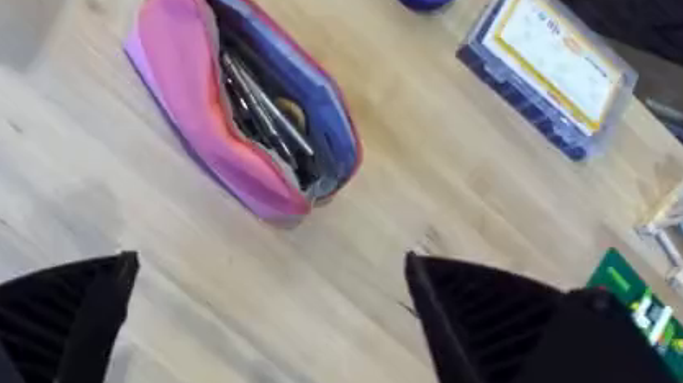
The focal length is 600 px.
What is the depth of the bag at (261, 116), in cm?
49.5
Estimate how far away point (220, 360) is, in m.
0.49
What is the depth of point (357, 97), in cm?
59.5
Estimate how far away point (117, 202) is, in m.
0.49
